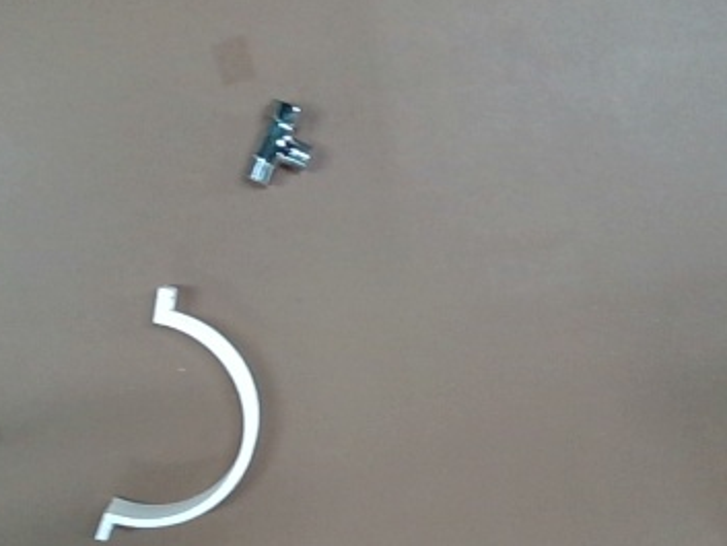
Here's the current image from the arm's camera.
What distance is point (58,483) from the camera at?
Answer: About 22.9 inches from the camera.
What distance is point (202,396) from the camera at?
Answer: About 23.0 inches from the camera.
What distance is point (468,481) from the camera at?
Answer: About 23.5 inches from the camera.
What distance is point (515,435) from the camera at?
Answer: About 23.5 inches from the camera.
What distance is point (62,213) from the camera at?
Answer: About 22.4 inches from the camera.
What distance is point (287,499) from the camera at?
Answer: About 23.3 inches from the camera.
